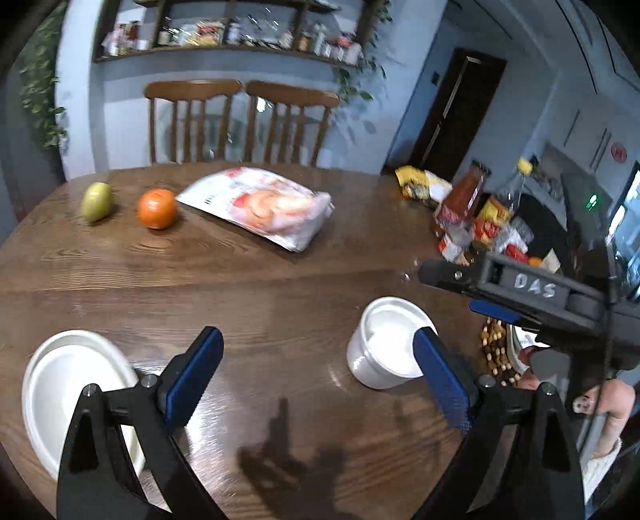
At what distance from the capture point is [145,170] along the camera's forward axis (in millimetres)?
391

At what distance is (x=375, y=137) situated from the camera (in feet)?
4.49

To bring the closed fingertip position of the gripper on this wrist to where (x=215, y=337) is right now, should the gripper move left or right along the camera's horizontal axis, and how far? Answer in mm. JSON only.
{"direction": "left", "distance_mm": 49}

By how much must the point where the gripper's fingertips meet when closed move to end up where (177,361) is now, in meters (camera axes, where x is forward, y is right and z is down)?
(-0.051, -0.057, 0.005)

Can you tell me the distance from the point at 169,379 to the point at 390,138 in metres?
1.65

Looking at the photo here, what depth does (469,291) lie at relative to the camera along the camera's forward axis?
12.1 centimetres

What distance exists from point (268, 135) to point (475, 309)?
1107mm

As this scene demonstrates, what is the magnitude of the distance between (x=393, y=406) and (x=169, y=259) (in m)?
0.31

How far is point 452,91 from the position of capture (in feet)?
7.82

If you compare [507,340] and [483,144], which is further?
[483,144]

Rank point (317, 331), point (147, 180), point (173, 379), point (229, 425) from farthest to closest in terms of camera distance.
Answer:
point (147, 180) > point (317, 331) > point (229, 425) > point (173, 379)

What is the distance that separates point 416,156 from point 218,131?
2947 millimetres

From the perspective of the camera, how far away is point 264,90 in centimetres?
85.0

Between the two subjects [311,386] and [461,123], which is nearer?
[311,386]

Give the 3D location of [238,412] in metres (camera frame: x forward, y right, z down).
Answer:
(0.177, -0.073, 0.133)

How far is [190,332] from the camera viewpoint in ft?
0.71

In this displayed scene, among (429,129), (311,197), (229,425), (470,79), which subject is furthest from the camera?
(429,129)

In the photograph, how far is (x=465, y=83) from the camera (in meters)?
2.17

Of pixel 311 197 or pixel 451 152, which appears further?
pixel 451 152

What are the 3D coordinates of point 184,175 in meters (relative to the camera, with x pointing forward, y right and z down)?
(0.406, -0.269, -0.168)

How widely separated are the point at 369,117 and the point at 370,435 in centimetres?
149.2

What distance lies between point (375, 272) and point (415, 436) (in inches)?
9.05

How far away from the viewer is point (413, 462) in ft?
0.56

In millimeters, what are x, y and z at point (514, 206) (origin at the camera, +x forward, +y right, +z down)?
(368, 384, -110)

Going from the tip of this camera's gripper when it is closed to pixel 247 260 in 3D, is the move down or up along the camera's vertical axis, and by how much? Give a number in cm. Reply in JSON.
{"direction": "up", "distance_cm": 3.6}

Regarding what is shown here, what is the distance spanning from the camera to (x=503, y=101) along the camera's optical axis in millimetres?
1674

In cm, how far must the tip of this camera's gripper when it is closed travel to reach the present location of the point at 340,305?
16.5
